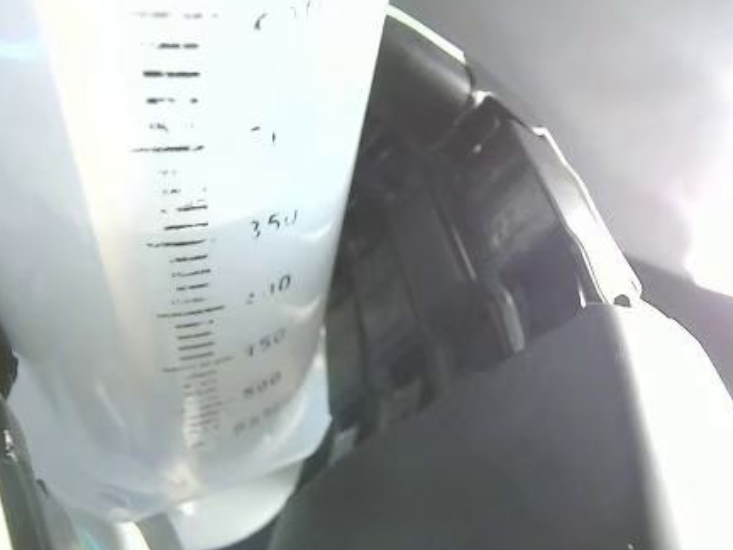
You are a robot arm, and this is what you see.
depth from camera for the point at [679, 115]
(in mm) 295
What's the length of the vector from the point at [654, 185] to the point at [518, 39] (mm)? 118
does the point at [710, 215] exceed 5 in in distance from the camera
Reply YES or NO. YES
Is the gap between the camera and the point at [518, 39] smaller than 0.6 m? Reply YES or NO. YES
